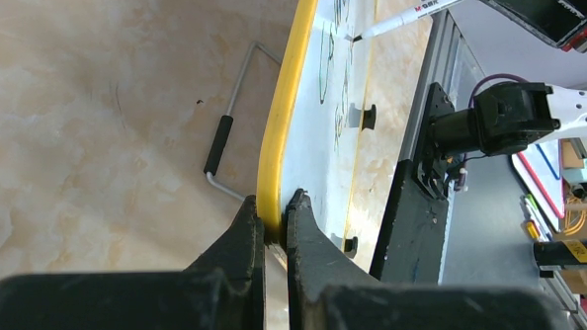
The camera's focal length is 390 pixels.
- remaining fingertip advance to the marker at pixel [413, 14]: 6.4 inches
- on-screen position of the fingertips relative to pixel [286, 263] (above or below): Above
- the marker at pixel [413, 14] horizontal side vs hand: Right
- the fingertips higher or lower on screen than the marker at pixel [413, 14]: Lower
